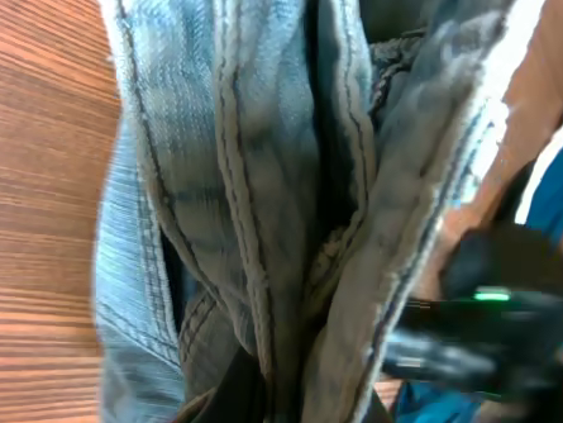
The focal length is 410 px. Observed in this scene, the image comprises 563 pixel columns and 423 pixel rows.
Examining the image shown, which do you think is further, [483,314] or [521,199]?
[521,199]

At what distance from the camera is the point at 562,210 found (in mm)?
688

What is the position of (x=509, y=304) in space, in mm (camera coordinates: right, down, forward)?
(113, 46, 198)

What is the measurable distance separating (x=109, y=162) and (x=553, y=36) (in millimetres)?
558

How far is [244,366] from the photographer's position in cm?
7.5

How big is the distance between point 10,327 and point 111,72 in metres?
0.160

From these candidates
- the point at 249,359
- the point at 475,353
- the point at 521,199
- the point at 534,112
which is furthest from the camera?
the point at 521,199

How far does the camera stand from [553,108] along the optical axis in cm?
58.7

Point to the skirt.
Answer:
(273, 167)

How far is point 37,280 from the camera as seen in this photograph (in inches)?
9.71

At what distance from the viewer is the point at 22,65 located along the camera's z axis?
0.204 metres

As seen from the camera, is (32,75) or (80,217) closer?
(32,75)

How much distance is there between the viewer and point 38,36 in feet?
0.669

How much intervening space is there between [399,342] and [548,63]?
0.490 meters

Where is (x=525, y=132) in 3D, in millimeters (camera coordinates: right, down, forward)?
(346, -112, 562)

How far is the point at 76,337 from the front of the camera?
0.274 meters

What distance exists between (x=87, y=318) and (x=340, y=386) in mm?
251

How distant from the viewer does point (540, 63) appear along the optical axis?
0.517m
